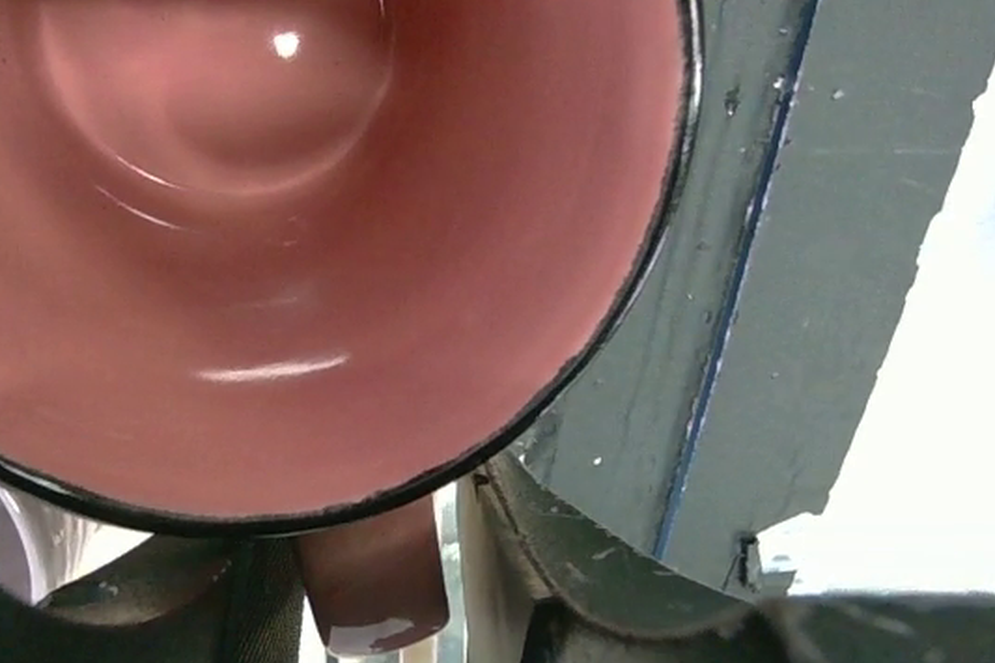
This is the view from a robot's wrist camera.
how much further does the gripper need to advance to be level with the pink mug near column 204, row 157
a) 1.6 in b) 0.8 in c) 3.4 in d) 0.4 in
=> a)
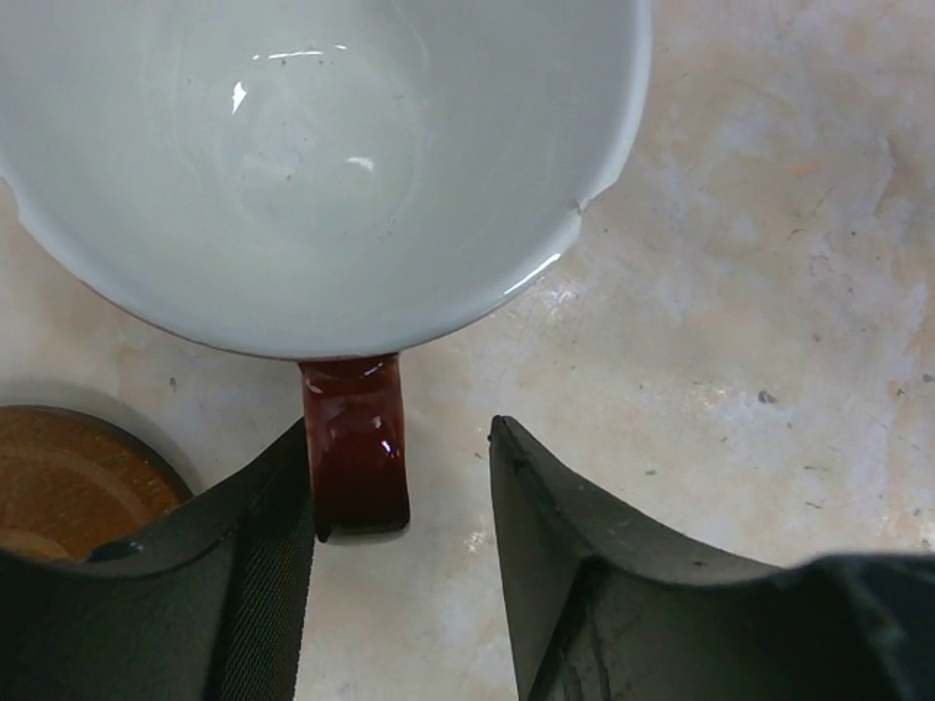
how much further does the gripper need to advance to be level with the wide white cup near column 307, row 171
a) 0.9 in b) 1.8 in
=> b)
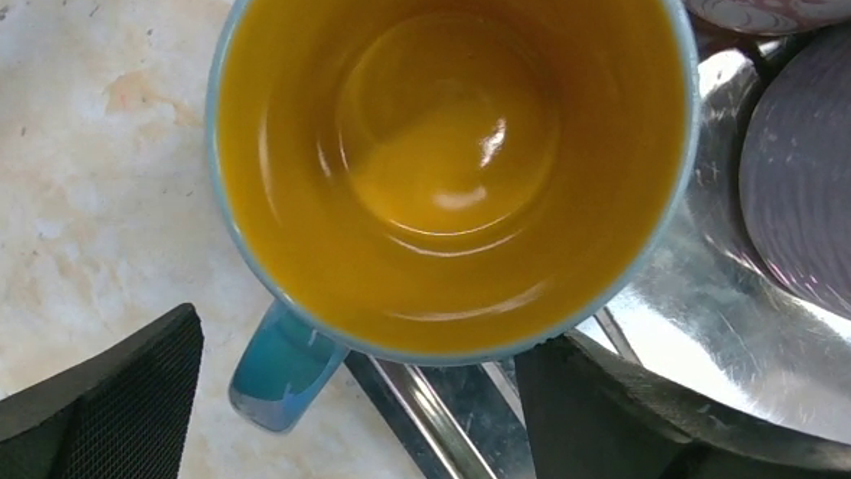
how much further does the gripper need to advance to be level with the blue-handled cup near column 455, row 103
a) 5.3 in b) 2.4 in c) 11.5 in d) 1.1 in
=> d)
